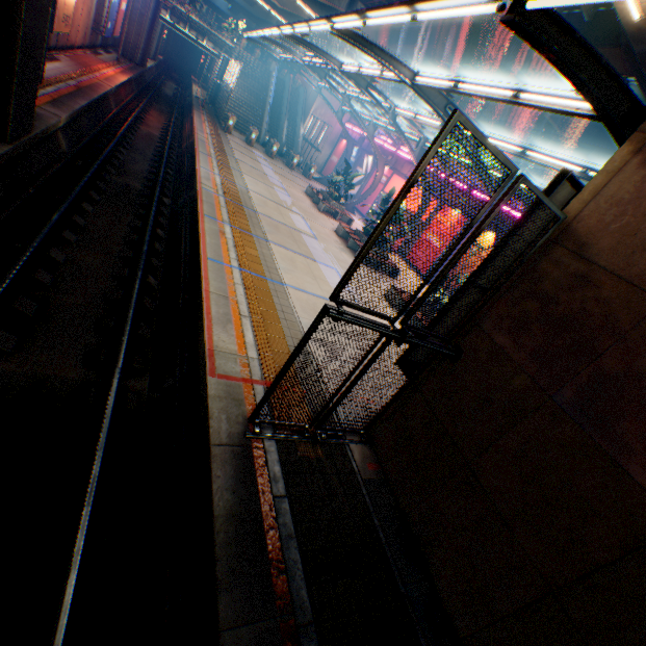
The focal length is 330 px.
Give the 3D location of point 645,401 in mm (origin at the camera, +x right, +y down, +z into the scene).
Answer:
(3341, 807, 3472)

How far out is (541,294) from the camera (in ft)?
15.0

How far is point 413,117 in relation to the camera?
642 inches

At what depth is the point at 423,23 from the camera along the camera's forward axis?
91.2ft

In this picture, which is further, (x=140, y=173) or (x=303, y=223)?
(x=303, y=223)

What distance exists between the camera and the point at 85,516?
13.2 ft

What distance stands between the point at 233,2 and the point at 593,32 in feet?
207

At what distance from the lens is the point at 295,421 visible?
222 inches

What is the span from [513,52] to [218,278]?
2466 cm

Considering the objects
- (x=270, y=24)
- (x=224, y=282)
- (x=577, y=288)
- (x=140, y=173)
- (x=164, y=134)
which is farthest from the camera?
(x=270, y=24)

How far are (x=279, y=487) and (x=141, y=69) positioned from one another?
39618 millimetres

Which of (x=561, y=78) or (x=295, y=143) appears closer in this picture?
(x=561, y=78)

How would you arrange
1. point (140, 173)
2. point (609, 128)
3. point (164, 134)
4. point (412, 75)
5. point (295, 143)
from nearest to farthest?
point (609, 128) < point (412, 75) < point (140, 173) < point (164, 134) < point (295, 143)

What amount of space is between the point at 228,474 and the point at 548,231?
215 inches

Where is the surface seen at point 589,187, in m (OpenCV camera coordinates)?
(3.52, -1.79, 4.40)

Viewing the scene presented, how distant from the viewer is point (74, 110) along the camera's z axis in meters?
12.2

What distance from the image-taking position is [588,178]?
9.21 m

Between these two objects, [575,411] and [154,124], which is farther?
[154,124]

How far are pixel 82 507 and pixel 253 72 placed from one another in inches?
1663

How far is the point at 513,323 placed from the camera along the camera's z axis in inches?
188

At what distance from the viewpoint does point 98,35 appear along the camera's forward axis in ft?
78.6

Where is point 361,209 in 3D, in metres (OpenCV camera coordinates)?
(3.50, -10.45, 30.53)

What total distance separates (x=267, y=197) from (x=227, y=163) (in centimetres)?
358
